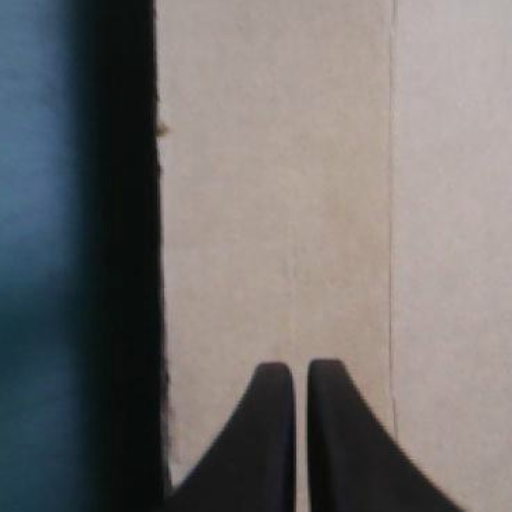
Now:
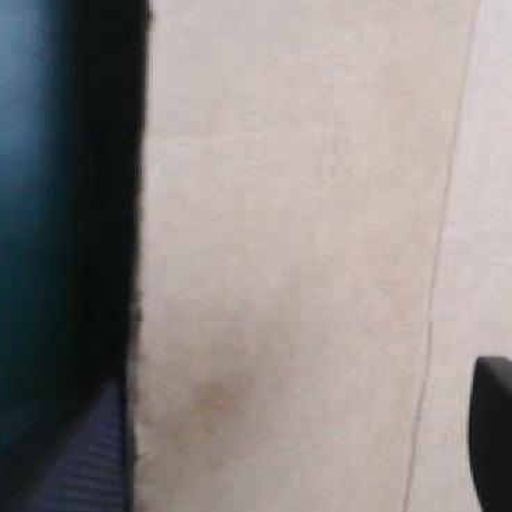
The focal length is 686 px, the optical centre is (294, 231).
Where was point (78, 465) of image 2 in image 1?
on the gripper
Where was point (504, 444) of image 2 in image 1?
on the gripper
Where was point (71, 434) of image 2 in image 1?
on the gripper
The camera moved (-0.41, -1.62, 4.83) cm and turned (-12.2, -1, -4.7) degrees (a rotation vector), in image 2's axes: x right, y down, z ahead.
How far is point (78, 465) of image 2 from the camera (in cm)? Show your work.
Match in image 1: it moves with the camera, so can't triangulate
Depth ≈ 9.2 cm
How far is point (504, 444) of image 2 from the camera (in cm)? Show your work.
Match in image 1: it moves with the camera, so can't triangulate
Depth ≈ 10.2 cm
